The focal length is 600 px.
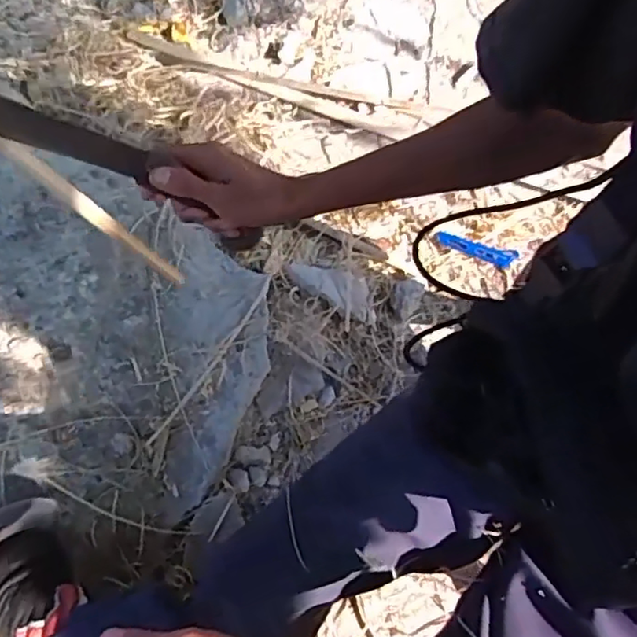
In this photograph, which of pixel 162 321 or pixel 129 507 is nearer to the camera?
pixel 129 507

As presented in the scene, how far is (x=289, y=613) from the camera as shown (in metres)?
0.579

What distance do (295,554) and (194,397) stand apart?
1.263 feet

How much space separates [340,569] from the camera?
1.935 ft

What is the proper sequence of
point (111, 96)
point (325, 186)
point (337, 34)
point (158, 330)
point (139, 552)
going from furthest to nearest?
point (337, 34), point (111, 96), point (158, 330), point (139, 552), point (325, 186)

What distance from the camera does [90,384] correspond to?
896 millimetres

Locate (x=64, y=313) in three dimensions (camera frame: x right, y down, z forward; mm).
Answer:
(-389, -8, 918)

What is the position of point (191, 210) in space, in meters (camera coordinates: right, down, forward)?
(-0.120, -0.103, 0.569)

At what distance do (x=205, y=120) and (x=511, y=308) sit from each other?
85.4cm

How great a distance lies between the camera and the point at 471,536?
0.604 metres

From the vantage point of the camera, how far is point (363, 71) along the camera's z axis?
1.257 meters

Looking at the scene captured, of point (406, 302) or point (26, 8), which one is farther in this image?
point (26, 8)

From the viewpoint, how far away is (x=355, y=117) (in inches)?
46.98

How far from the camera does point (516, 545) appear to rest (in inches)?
22.92

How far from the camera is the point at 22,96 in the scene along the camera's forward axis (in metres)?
1.144

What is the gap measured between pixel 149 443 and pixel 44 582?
0.721 ft

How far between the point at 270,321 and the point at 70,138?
486 millimetres

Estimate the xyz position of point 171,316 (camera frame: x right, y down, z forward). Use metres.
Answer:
(-0.237, -0.003, 0.971)

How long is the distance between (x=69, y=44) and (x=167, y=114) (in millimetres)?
297

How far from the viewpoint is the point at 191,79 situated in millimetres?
1221

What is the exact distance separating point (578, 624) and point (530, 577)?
2.18 inches

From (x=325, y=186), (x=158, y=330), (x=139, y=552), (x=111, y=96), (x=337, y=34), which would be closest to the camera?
(x=325, y=186)

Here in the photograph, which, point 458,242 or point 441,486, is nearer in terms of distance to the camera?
point 441,486
